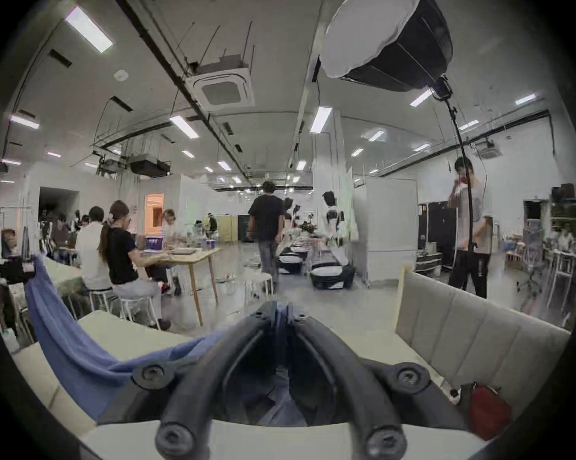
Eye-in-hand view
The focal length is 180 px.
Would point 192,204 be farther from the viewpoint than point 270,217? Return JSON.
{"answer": true}
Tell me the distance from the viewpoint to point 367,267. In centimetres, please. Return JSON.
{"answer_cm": 264}
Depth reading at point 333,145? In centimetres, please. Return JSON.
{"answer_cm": 536}
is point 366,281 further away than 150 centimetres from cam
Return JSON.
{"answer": true}
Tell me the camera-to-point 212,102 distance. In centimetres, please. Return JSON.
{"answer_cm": 237}
